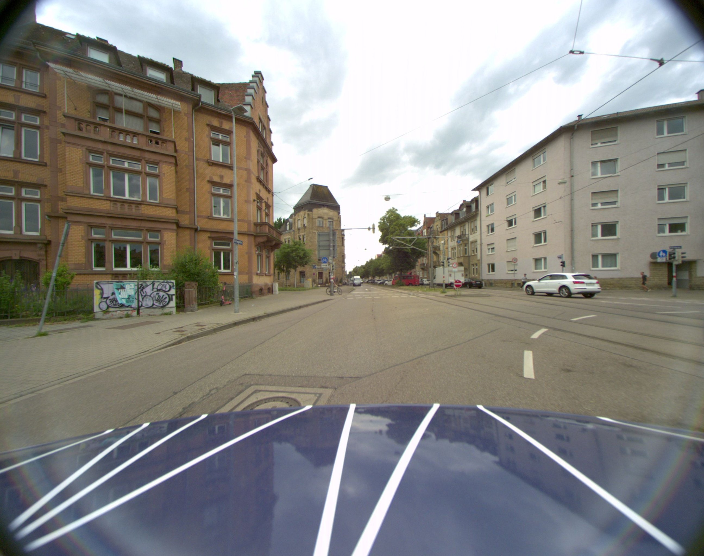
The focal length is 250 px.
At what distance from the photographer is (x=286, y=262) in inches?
1355

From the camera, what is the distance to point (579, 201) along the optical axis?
2353 cm

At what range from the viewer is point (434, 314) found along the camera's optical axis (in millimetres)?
10995

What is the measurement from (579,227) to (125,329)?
33.5m

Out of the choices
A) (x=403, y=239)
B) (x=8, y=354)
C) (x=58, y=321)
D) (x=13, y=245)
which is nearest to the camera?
(x=8, y=354)

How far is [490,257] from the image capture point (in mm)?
36444

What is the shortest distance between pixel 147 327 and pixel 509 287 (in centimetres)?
3631

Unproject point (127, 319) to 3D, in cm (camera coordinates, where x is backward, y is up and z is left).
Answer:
(-928, -146, 848)

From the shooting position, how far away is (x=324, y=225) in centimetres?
5023

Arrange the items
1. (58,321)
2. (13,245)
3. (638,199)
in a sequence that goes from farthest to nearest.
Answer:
(638,199) → (13,245) → (58,321)

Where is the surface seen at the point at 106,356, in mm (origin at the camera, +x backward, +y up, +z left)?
(-5501, -1681, 5495)

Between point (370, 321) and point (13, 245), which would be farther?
point (13, 245)

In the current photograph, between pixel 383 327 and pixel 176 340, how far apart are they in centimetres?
606

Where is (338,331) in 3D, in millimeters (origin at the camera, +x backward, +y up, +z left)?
(-7938, -1620, 471)

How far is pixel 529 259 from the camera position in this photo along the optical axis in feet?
93.8

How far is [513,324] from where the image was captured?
334 inches

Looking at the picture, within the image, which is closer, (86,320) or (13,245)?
(86,320)

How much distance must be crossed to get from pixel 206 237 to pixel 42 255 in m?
7.19

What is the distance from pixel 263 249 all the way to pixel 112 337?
14.0m

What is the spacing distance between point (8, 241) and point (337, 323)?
1611cm

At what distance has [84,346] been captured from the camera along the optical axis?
6.12 meters

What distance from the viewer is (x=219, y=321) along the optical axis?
30.5ft

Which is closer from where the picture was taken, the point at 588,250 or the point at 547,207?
the point at 588,250
